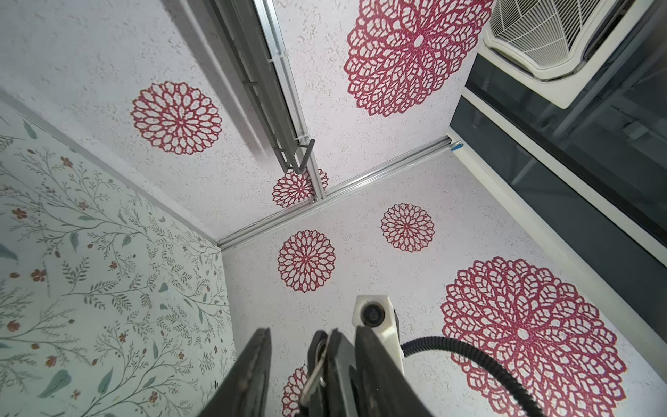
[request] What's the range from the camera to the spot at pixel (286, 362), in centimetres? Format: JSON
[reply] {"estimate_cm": 68.3}
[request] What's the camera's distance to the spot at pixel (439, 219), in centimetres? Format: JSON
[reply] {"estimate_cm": 78.0}
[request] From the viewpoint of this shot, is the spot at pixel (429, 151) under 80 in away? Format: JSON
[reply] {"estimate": true}
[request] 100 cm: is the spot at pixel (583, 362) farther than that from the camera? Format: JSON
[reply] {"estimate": false}
